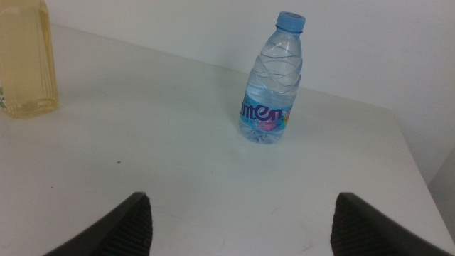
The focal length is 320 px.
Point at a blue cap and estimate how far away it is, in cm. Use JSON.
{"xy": [289, 21], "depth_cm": 35.5}
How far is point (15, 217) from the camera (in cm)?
27.1
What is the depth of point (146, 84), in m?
0.514
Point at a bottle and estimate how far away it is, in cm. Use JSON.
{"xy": [274, 79], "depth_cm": 38.0}
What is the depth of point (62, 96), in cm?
44.3
